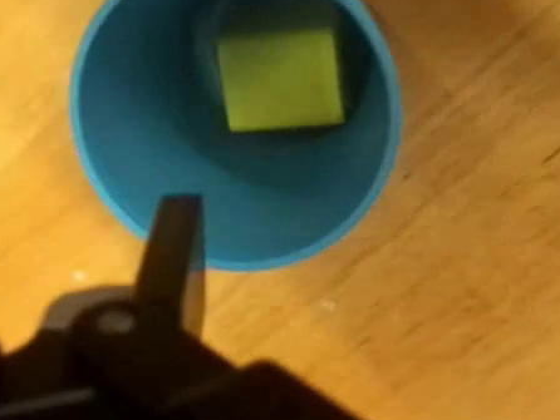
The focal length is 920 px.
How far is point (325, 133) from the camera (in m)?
0.28
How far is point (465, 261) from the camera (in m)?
0.30
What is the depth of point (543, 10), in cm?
26.8
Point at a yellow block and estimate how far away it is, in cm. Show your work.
Position in the image: (280, 82)
Opposite edges: (274, 2), (285, 131)
Span in pixels = sqrt((285 - 274)^2 + (131 - 2)^2) = 129 px
Physical span ≈ 3.8 cm
Distance from the camera = focal length * physical span / span in pixels = 920 * 3.8 / 129 = 27.1 cm
